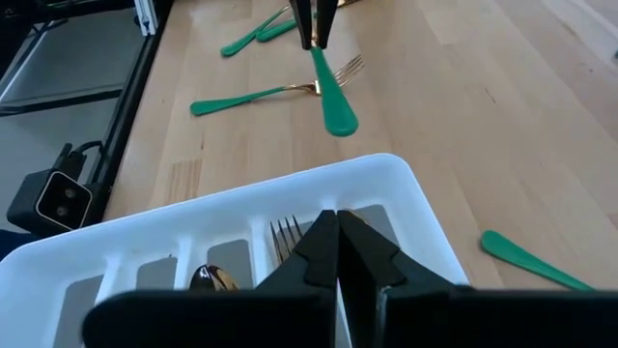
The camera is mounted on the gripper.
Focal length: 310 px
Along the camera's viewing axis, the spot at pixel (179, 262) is 244 mm out.
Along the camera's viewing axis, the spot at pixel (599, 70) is 322 mm out.
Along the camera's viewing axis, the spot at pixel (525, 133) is 290 mm out.
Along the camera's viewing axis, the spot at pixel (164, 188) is 312 mm out.
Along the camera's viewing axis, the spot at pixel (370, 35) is 410 mm out.
